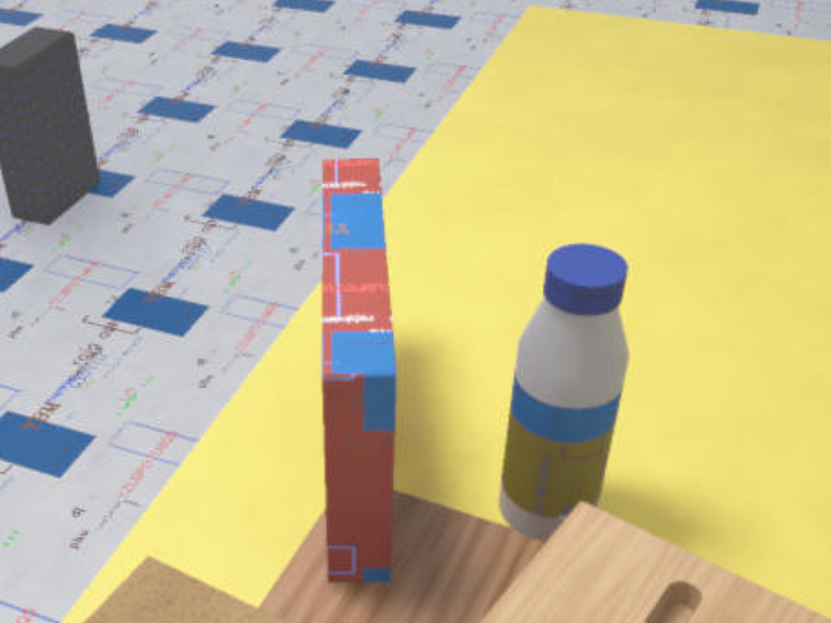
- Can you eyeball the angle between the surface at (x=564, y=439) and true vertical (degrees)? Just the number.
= 0
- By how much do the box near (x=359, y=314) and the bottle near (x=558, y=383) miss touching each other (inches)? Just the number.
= 2
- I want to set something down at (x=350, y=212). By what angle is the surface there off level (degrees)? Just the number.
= 0
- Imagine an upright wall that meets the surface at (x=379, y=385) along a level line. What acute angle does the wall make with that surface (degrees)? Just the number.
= 1
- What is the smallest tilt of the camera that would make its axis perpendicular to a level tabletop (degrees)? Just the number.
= 55
